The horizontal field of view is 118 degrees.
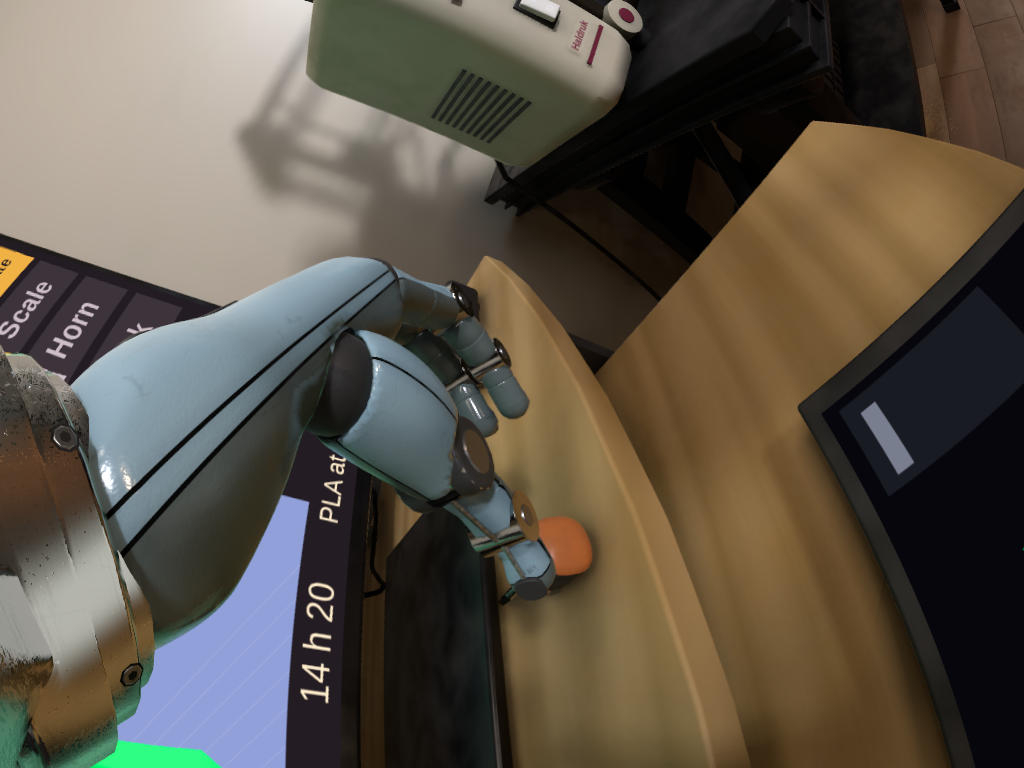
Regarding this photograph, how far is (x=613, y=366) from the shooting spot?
1.513 feet

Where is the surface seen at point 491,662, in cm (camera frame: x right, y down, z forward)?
(-1.3, 17.6, 28.0)

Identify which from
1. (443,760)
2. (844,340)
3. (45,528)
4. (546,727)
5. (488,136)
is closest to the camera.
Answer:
(45,528)

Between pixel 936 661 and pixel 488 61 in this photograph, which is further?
pixel 488 61

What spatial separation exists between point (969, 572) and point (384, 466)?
8.81 inches

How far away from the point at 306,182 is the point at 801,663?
31.20 inches

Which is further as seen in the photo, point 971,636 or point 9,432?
point 971,636

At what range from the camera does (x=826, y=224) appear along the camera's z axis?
10.90 inches

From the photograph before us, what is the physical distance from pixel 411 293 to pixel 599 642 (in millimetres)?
186

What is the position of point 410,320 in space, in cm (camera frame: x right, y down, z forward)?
(-3.6, -2.3, 17.4)

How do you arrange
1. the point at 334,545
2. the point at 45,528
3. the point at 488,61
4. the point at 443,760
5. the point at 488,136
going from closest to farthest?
the point at 45,528 < the point at 443,760 < the point at 488,61 < the point at 334,545 < the point at 488,136

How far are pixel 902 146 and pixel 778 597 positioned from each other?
0.294 metres

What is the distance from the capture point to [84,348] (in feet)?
1.254

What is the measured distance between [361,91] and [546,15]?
208 mm

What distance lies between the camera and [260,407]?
0.069 metres

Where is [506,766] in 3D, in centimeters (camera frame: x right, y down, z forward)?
(-0.3, 22.7, 23.4)

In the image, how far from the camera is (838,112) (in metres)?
0.395

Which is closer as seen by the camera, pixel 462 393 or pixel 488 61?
pixel 462 393

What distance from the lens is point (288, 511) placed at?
0.416 m

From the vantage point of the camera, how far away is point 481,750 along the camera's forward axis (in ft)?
0.821

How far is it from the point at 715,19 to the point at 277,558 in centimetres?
58.6

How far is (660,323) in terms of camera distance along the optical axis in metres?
0.416

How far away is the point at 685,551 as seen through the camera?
31.7 centimetres
